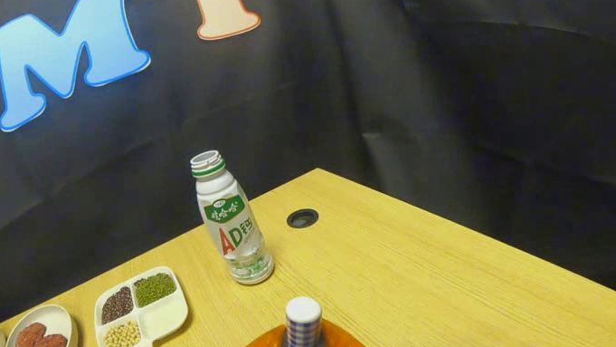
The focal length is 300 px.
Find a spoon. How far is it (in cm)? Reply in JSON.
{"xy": [303, 332], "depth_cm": 10.5}
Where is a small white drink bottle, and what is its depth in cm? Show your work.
Pixel: (232, 220)
Endpoints: (206, 228), (251, 208)
Size in pixels = sqrt((251 - 206)^2 + (228 - 208)^2) = 49 px
Real size: about 5.7 cm
Depth = focal length * real size / size in pixels = 300 * 5.7 / 49 = 34.9 cm
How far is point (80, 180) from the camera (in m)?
0.49
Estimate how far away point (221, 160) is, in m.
0.30
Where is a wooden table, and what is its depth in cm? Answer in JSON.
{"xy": [460, 306], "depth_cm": 27.3}
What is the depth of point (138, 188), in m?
0.58
